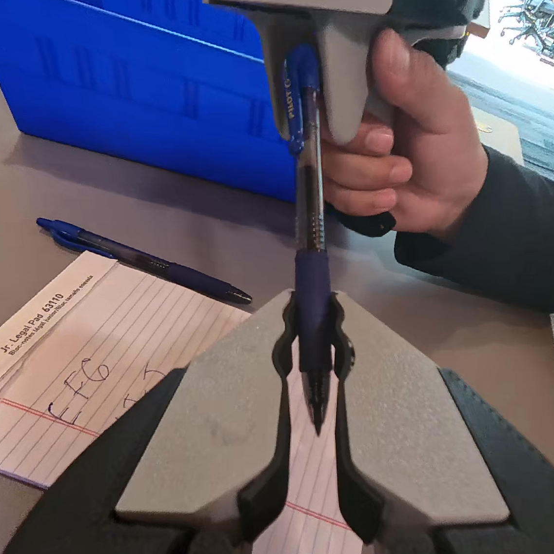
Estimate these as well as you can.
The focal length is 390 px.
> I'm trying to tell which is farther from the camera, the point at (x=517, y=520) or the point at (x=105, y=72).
the point at (x=105, y=72)
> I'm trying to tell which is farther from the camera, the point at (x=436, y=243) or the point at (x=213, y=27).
the point at (x=213, y=27)
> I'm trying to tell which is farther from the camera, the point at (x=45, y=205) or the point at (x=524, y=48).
the point at (x=524, y=48)
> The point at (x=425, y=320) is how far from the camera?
277mm
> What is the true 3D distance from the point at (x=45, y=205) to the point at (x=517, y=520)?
316mm
